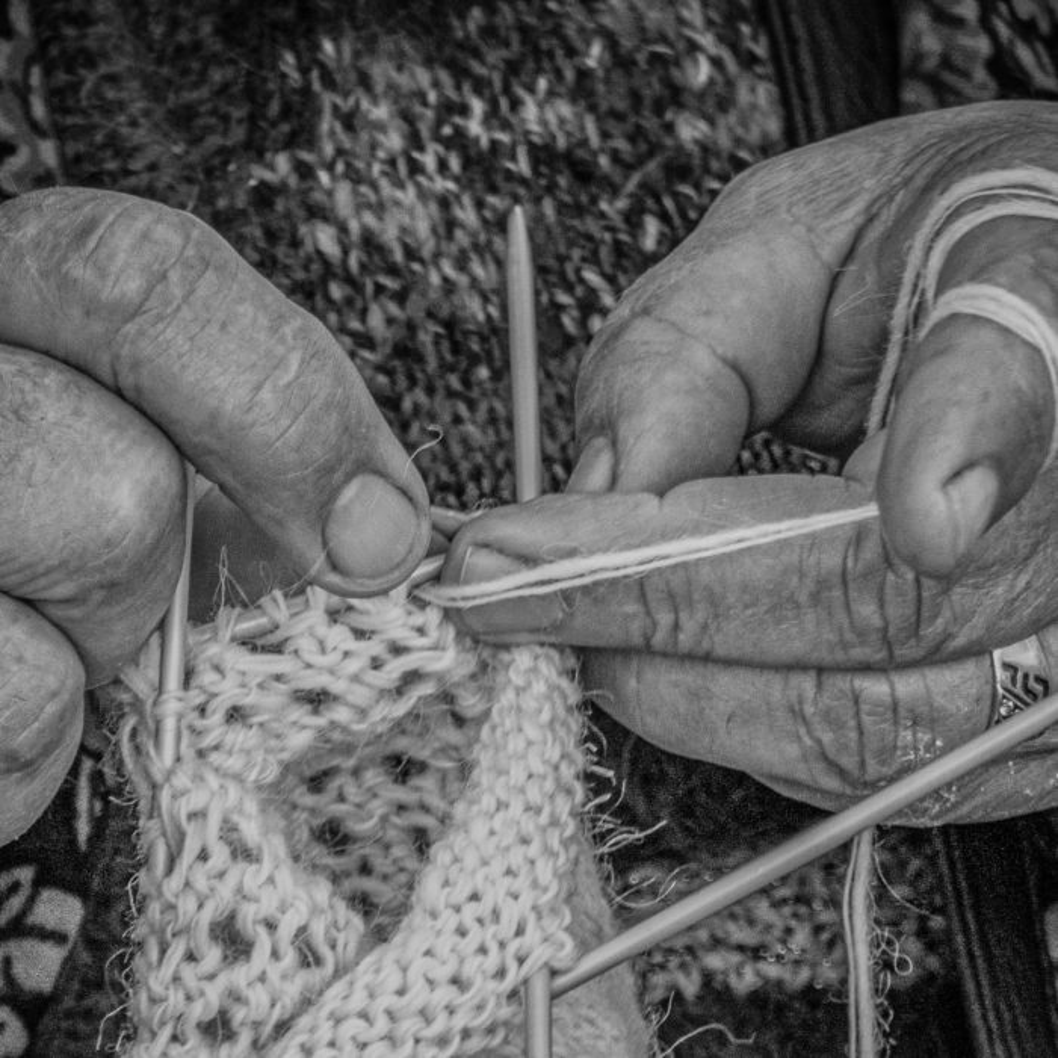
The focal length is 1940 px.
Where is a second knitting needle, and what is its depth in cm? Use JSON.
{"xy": [525, 490], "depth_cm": 25.9}
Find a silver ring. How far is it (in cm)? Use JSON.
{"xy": [1019, 677], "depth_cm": 25.9}
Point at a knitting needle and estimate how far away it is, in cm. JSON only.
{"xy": [173, 670], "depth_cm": 23.5}
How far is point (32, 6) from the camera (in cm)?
28.9
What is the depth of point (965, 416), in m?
0.209
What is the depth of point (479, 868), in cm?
24.0
